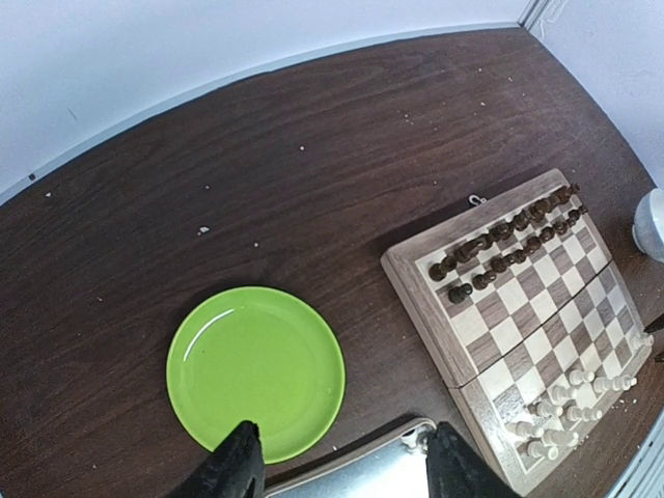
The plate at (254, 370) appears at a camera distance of 283 millimeters.
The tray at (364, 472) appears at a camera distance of 270 millimeters.
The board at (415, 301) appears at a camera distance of 306 millimeters.
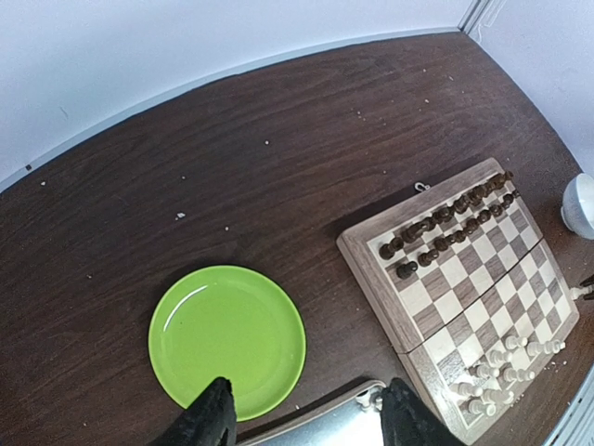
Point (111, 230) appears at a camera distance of 309 millimeters.
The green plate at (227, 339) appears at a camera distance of 285 millimeters.
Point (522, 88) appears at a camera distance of 589 millimeters.
